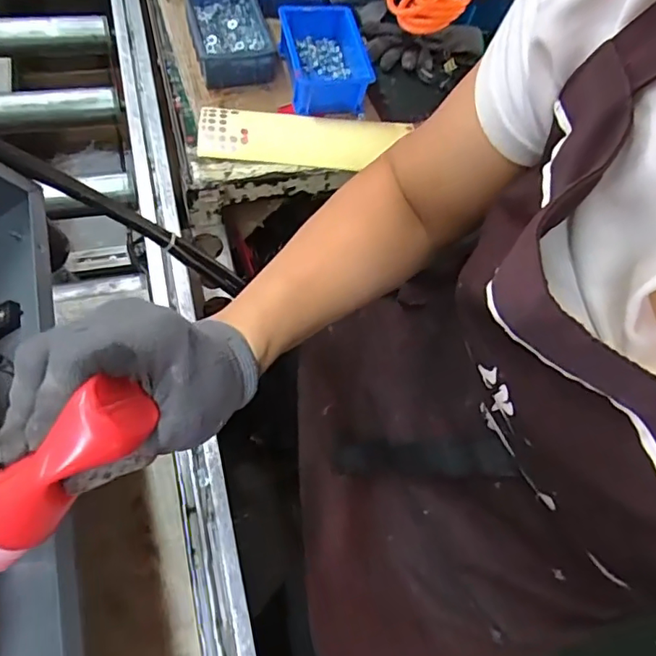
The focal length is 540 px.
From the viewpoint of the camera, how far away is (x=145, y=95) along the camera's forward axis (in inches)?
27.05

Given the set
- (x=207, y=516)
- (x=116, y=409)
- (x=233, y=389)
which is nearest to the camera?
(x=116, y=409)

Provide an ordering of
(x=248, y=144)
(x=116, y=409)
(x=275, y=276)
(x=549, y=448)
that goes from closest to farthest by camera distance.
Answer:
(x=116, y=409) < (x=549, y=448) < (x=275, y=276) < (x=248, y=144)

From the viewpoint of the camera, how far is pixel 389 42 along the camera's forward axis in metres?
0.749

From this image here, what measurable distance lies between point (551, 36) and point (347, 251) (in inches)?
6.77

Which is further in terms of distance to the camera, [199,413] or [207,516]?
[207,516]

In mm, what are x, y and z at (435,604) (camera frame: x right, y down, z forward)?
(88, 230, 464)

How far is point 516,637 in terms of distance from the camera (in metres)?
0.427

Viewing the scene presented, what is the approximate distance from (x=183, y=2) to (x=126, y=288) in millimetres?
419

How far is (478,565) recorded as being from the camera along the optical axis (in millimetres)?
435

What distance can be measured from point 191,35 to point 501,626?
74.4 centimetres

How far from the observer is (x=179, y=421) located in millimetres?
253

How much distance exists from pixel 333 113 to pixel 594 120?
0.518 metres

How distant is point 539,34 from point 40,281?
1.193 feet

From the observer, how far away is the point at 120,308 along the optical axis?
9.82 inches

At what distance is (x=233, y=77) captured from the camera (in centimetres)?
67.1

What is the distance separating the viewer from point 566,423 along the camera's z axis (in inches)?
9.61

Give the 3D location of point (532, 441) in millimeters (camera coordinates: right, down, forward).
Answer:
(97, 54, 265)

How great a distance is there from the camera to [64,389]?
0.719 ft

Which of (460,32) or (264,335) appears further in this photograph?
(460,32)

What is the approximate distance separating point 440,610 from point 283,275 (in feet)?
1.038

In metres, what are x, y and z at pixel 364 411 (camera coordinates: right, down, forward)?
(0.034, 0.078, 0.519)

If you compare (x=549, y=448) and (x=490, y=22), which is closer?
(x=549, y=448)
